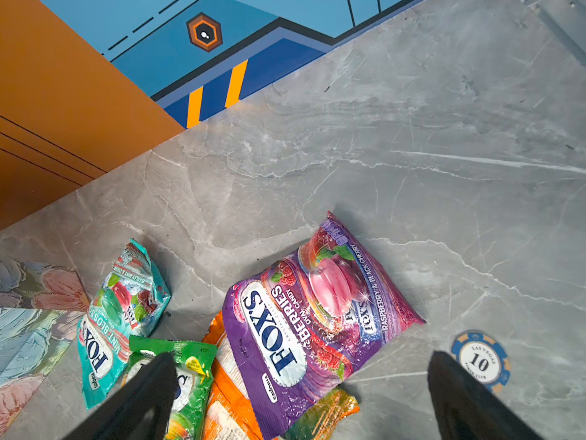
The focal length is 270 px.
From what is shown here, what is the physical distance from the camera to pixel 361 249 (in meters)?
0.267

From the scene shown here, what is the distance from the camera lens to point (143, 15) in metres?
0.336

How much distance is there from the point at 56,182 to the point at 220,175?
0.398m

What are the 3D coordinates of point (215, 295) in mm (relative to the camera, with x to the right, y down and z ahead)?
(-97, 89, 347)

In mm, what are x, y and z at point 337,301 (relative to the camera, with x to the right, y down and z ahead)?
(40, 68, 243)

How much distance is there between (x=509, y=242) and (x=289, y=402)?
0.233 meters

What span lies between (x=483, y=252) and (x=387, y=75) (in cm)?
23.6

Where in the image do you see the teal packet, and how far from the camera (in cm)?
[113,324], 36.9 cm

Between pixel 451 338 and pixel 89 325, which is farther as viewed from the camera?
pixel 89 325

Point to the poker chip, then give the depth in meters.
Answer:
(480, 360), 0.215 meters

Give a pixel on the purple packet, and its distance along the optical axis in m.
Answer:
(312,324), 0.252 m

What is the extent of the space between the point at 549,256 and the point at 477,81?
189 mm

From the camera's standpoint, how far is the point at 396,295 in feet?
0.780

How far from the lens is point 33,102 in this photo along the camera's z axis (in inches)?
16.05

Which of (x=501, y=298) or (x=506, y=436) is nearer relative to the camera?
(x=506, y=436)

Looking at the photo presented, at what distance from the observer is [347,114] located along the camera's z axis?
353 millimetres

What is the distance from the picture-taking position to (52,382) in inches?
16.59

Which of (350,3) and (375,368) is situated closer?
(375,368)

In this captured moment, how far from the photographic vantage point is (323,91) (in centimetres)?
38.4

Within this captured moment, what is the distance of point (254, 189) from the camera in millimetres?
377
